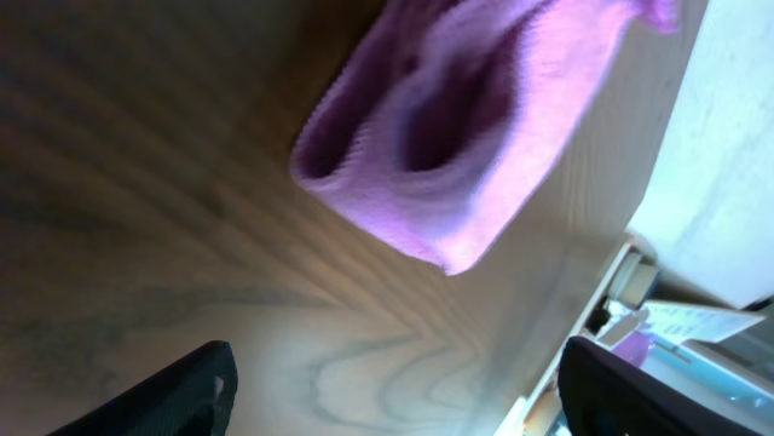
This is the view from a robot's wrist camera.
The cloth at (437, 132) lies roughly 0.06 m from the fingertips.
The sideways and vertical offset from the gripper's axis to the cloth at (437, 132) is 0.01 m right and 0.04 m up.
